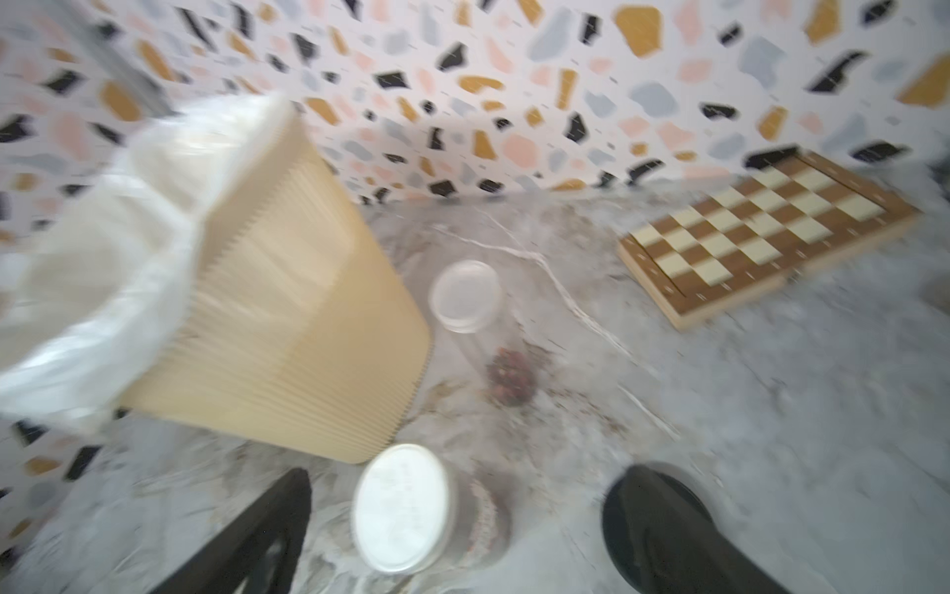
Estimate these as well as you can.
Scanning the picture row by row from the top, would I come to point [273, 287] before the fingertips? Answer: Yep.
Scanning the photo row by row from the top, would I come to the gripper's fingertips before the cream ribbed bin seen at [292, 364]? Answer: Nope.
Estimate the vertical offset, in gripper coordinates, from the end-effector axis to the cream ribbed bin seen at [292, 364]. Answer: Down by 7.3 centimetres.
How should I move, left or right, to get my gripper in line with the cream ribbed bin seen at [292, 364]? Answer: Left.
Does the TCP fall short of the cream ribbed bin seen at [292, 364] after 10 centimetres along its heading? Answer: Yep.
